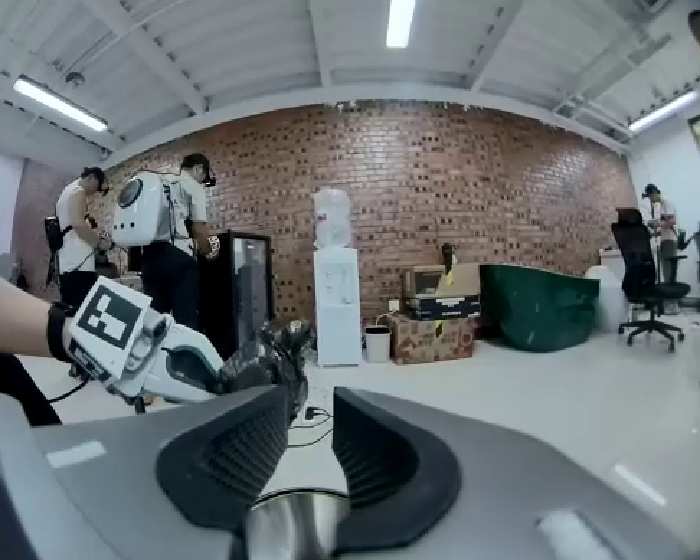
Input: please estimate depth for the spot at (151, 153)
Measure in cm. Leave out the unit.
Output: 182.0
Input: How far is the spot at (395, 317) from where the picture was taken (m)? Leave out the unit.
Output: 1.768
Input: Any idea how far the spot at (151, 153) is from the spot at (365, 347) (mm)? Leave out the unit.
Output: 3403
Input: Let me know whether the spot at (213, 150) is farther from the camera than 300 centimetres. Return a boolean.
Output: false
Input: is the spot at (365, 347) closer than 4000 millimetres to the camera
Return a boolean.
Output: true
